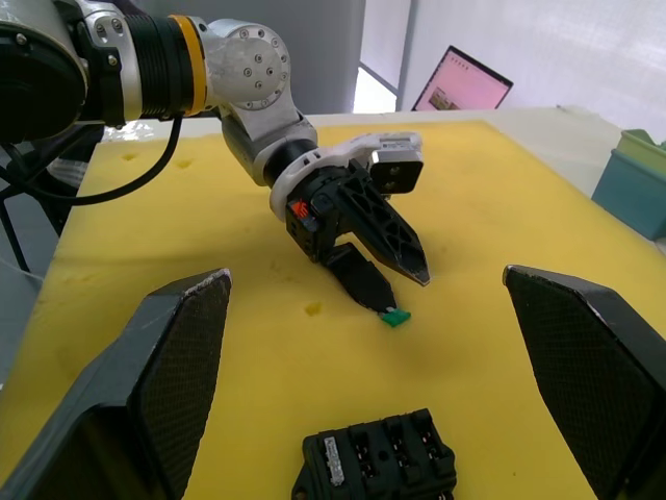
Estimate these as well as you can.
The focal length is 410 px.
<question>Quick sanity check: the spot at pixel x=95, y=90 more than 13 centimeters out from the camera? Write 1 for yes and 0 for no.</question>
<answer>1</answer>
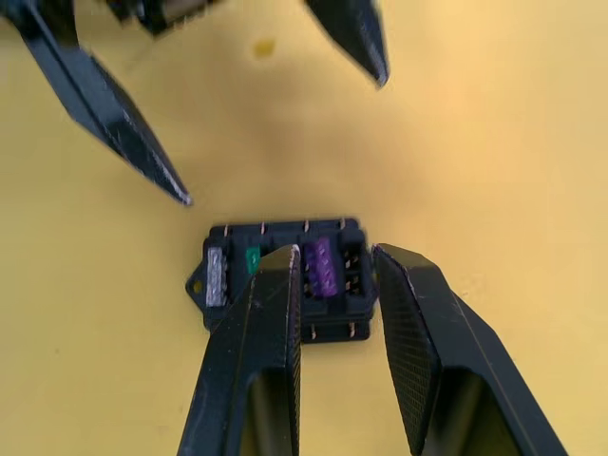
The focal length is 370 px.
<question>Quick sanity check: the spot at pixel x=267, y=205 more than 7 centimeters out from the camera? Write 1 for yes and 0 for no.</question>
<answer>1</answer>
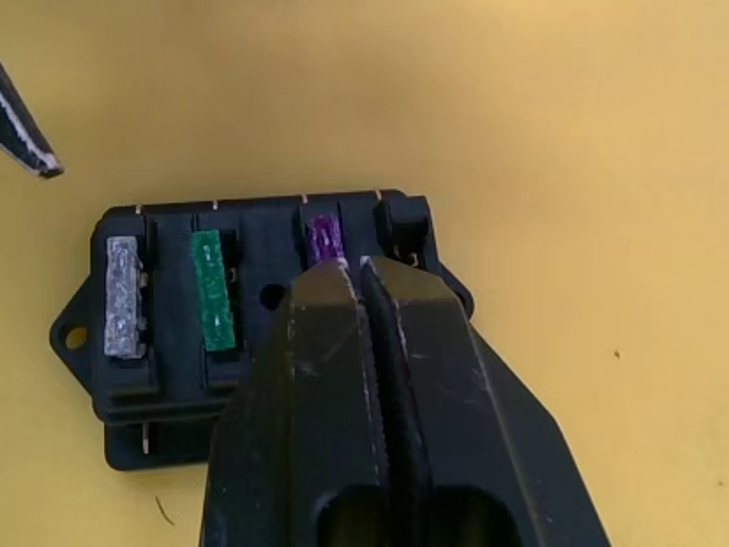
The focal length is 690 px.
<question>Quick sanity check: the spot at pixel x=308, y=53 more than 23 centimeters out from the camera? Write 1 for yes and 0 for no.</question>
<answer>0</answer>
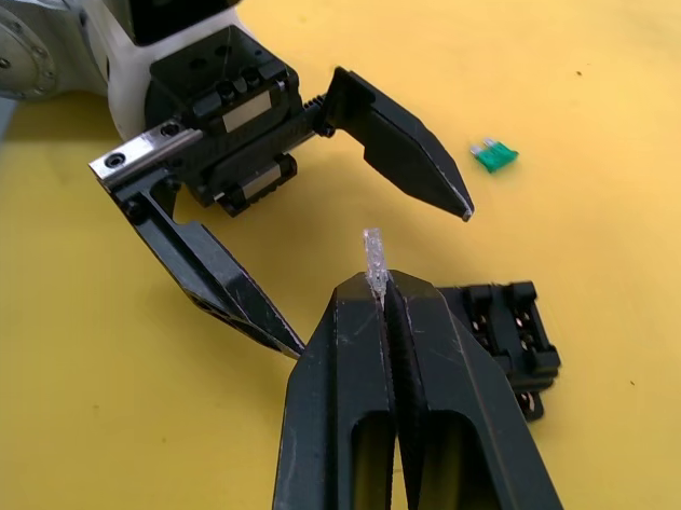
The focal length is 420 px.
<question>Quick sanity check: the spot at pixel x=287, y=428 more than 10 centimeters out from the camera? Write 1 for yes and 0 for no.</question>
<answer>0</answer>
